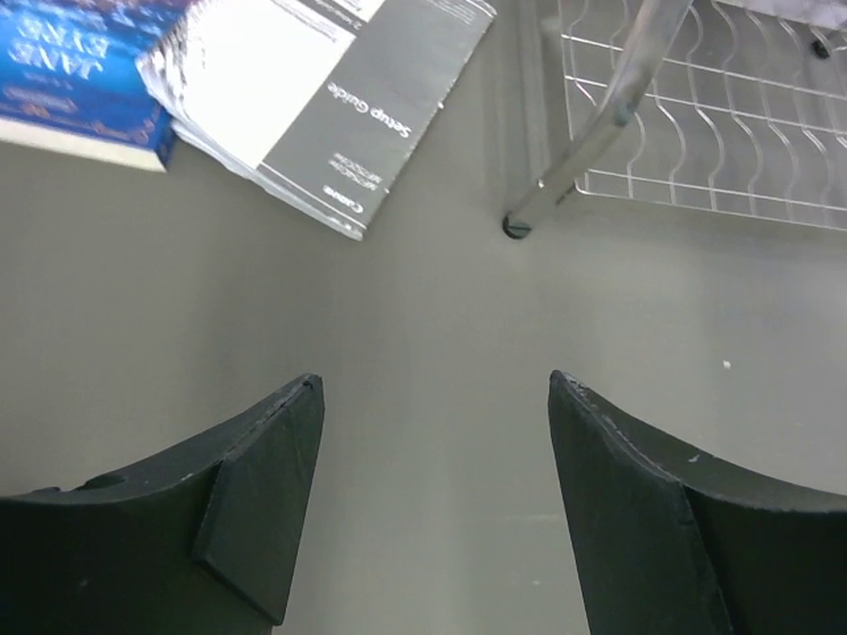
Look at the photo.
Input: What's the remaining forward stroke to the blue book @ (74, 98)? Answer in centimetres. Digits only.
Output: 24.0
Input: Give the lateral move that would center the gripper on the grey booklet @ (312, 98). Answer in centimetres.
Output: 9.3 to the left
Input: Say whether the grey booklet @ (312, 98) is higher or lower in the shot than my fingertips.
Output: higher
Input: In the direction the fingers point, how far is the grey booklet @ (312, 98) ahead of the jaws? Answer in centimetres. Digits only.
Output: 29.6
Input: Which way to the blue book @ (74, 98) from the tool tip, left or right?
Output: left
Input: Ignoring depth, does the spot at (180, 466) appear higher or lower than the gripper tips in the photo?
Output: lower
